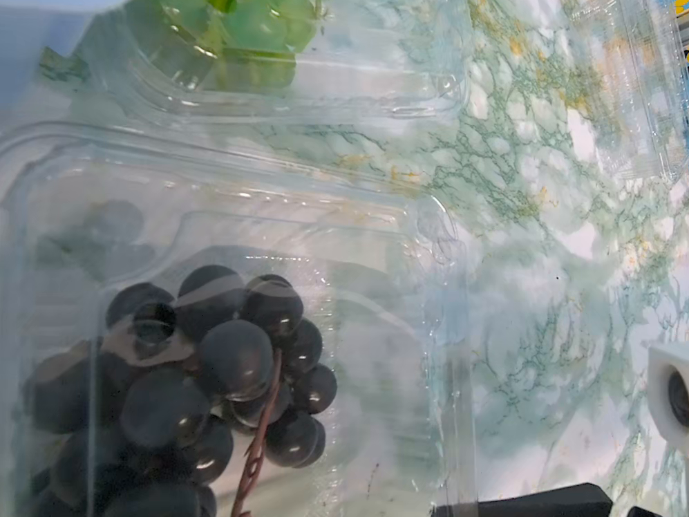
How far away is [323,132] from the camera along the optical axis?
0.739 feet

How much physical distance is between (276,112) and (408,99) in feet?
0.274

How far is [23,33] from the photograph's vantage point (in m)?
0.109

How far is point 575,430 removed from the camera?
32.3 centimetres

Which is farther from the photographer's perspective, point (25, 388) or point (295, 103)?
point (295, 103)

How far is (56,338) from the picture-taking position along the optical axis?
160 millimetres

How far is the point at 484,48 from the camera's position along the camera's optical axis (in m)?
0.309

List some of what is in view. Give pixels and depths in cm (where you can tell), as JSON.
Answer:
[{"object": "dark-grape container", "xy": [218, 195], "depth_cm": 19.4}, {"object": "dark grapes", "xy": [196, 382]}, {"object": "clear container", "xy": [398, 250]}]

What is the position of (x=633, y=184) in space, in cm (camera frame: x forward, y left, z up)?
(44.0, -30.1, 7.3)

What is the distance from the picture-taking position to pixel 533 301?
31.0cm

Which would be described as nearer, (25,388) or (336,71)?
(25,388)

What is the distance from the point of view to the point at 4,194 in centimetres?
15.9

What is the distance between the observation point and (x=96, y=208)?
171mm

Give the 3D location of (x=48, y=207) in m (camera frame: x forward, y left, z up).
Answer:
(0.164, 0.087, 0.014)

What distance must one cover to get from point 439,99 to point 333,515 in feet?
0.709

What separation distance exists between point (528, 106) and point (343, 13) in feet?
0.543

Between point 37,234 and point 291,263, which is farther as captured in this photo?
point 291,263

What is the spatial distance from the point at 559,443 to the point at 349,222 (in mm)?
223
